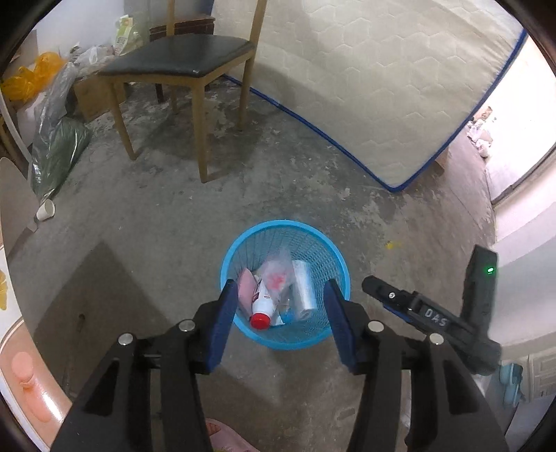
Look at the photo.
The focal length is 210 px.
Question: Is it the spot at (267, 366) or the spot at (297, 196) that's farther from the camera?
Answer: spot at (297, 196)

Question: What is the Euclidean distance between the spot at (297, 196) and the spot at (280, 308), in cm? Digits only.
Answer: 39.5

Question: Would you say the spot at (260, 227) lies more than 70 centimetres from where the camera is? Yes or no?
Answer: No.

